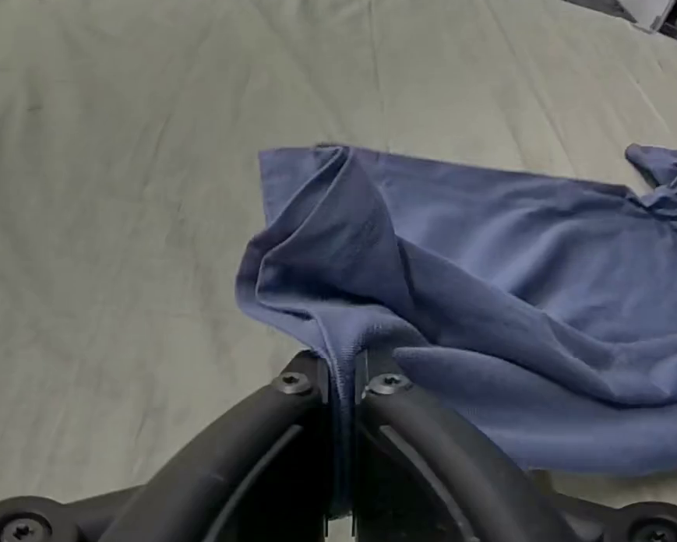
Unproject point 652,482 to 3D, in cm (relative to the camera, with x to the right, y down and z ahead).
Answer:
(22.4, 17.2, 25.8)

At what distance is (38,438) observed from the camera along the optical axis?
20.9cm

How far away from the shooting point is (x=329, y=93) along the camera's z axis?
419 millimetres

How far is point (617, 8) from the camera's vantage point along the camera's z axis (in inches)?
95.52

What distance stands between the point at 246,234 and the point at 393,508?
0.251 meters

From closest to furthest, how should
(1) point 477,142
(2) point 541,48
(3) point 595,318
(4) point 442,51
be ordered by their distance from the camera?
(3) point 595,318 → (1) point 477,142 → (4) point 442,51 → (2) point 541,48

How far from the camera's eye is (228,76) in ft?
1.336

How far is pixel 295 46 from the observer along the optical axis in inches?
18.12

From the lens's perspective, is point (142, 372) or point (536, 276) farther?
point (536, 276)

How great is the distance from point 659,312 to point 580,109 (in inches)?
12.69

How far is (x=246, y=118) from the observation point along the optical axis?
376 millimetres

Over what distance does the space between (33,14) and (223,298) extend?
1.553 feet

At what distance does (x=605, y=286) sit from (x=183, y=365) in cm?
32.4

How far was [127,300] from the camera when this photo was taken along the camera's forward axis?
0.876 ft

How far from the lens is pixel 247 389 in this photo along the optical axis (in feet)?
0.835

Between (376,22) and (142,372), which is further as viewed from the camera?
(376,22)

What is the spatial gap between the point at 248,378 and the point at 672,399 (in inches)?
11.08

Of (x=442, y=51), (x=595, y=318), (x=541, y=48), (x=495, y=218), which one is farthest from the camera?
(x=541, y=48)

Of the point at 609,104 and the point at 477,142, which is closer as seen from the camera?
the point at 477,142

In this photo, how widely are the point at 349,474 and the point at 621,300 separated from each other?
32.1 centimetres

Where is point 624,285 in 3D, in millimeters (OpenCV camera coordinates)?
(245, 25, 336)

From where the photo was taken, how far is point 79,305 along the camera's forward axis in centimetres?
25.7

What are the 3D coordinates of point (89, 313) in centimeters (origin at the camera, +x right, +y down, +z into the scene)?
(-15.6, 3.4, 25.6)
